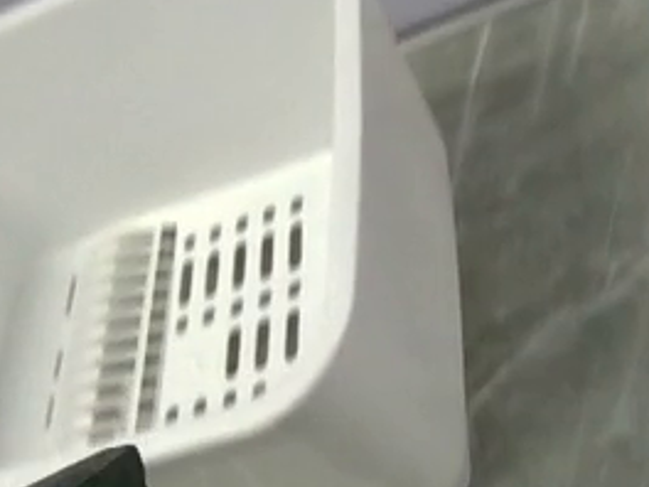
the surface at (615, 384) vs the surface at (205, 28), which is further away
The surface at (205, 28), I'd say.
Is the surface at (542, 129) at less than 90 centimeters from the camera?
yes
Between the surface at (529, 193) and the surface at (229, 193), which is at greater depth?
Looks like the surface at (229, 193).
distance from camera to the surface at (586, 166)?
I'd estimate 50.4 centimeters.
How far off is the surface at (529, 193) from the surface at (205, 28)?
Roughly 18.7 centimeters.
How far away from the viewer does the surface at (254, 394) sit?
50.1 centimeters.
Give me the direct distance from the surface at (254, 394) to the surface at (229, 193).
That's roughly 14.4 centimeters.
